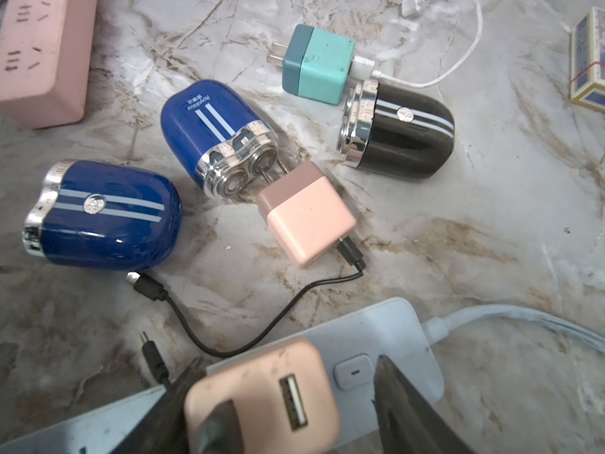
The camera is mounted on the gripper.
1. If a tool must reach the pale power strip at (36, 82) from the side not facing the teal adapter at (316, 57), is that left or right, from the camera's view?
left
2. Along the image's horizontal, which way should someone push the teal adapter at (316, 57) to move it toward the pale power strip at (36, 82), left or right?
left
